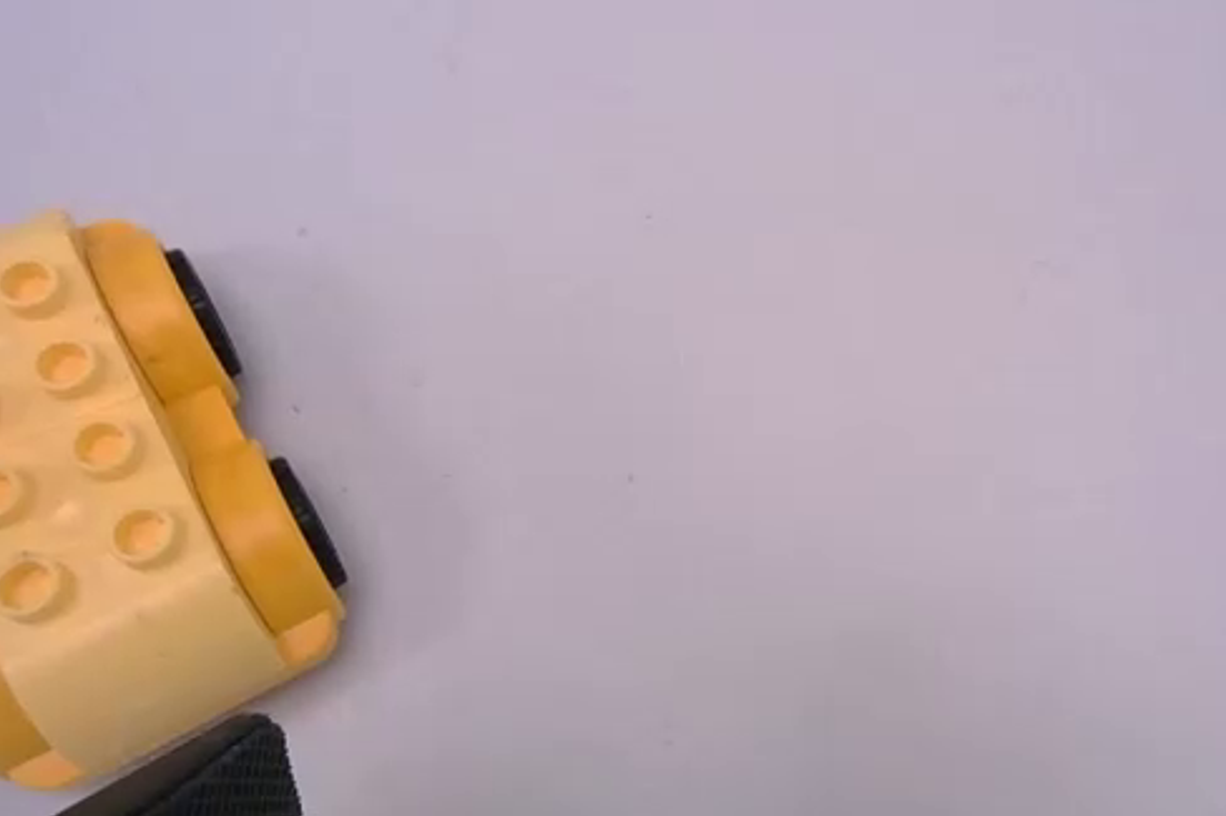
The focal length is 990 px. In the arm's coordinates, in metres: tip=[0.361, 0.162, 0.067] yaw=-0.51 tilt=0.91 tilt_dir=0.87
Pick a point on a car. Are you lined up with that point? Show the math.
Car: at (99, 493)
Going straight down, the gripper lands at: (635, 812)
Offset right in the image ≈ -0.091 m
Offset up in the image ≈ 0.043 m
Image right, in the arm's axes = (cos(yaw), sin(yaw)) = (cos(-0.51), sin(-0.51)) = (0.873, -0.488)
Image up, in the arm's axes = (-sin(yaw), cos(yaw)) = (0.488, 0.873)
Move = offset right · image right + offset up · image up = -0.091 · (0.873, -0.488) + 0.043 · (0.488, 0.873) = (-0.058, 0.082) m
New position = tip + move = (0.361, 0.162) + (-0.058, 0.082) = (0.303, 0.244) m
Length of the move = √((-0.058)² + 0.082²) = 0.100 m
Lined up (within 0.02 m)? 0.100 ≥ 0.02, so no
